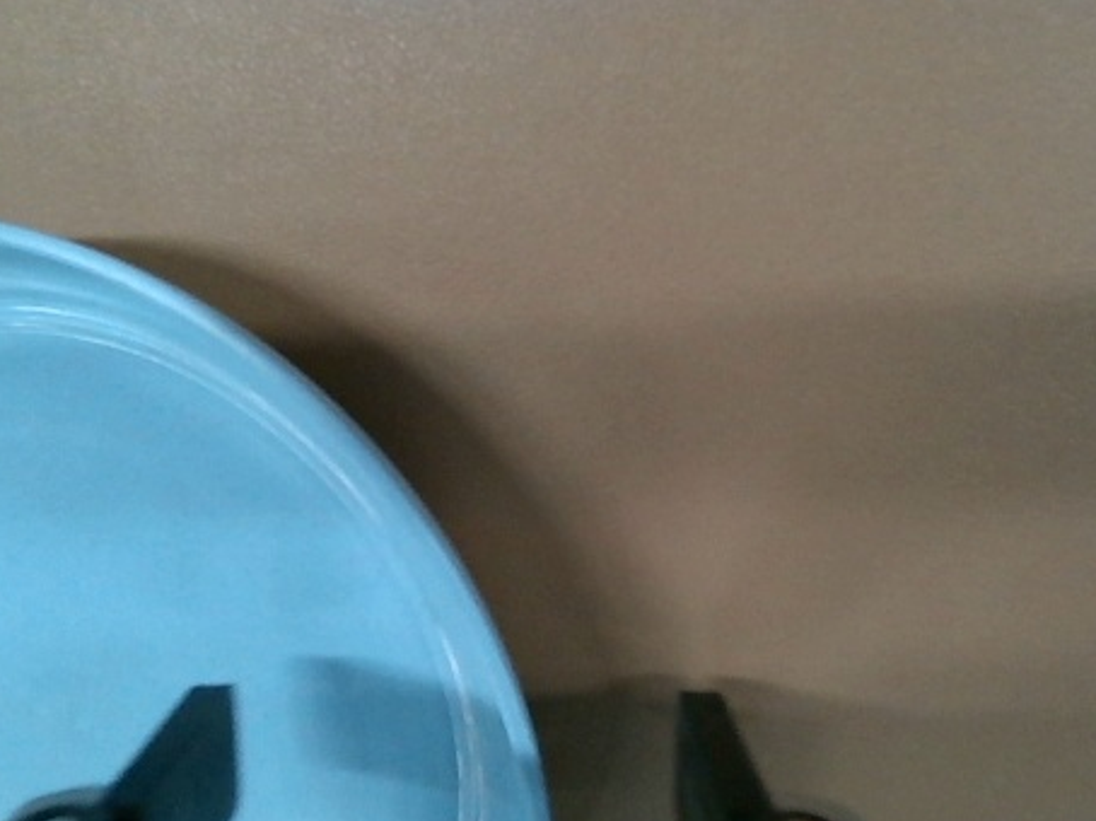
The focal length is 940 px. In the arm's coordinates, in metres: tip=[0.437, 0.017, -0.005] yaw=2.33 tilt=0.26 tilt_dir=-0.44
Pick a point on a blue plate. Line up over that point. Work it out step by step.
Blue plate: pixel (49, 503)
Where the gripper would land: (463, 727)
Error right in the image ≈ -0.078 m
Error up in the image ≈ 0.037 m
Image right, in the arm's axes = (cos(yaw), sin(yaw)) = (cos(2.33), sin(2.33)) = (-0.688, 0.725)
Image up, in the arm's axes = (-sin(yaw), cos(yaw)) = (-0.725, -0.688)
Move = error right × image right + error up × image up = -0.078 × (-0.688, 0.725) + 0.037 × (-0.725, -0.688) = (0.027, -0.082) m
Target = tip + move = (0.437, 0.017) + (0.027, -0.082) = (0.464, -0.065) m
Distance to move = √(0.027² + (-0.082)²) = 0.086 m
Already lined up (within 0.02 m)? 0.086 ≥ 0.02, so no
